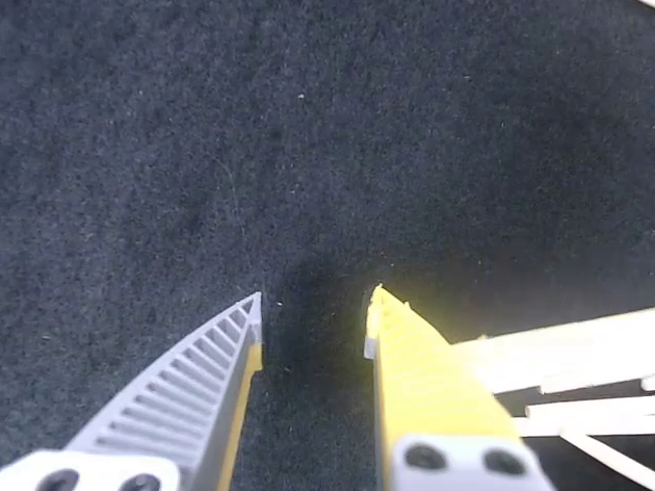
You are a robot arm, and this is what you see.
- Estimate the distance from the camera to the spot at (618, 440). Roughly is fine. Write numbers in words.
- Fifteen centimetres
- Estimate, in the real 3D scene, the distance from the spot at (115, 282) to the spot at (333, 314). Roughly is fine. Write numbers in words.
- Six centimetres
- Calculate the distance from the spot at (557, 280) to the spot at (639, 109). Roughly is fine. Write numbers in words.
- Six centimetres
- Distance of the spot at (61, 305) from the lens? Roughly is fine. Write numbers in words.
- Fourteen centimetres
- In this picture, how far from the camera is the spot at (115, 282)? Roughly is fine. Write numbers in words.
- Fourteen centimetres
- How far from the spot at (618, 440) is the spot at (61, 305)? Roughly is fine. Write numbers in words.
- Eighteen centimetres
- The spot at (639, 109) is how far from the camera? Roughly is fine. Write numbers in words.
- Fifteen centimetres
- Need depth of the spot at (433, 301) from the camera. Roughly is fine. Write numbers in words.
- Fifteen centimetres
